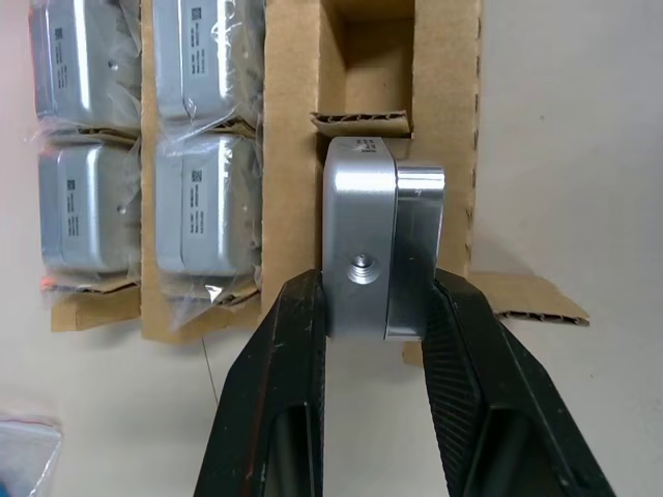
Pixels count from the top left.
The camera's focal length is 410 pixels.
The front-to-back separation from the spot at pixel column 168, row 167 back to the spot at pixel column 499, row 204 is 1.0 inches.
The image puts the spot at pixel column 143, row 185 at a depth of 5.0 inches.
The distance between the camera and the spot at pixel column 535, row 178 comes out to 5.2 inches.
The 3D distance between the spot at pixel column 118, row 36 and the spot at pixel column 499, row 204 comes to 5.2 inches.
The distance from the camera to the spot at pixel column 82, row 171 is 4.8 inches.
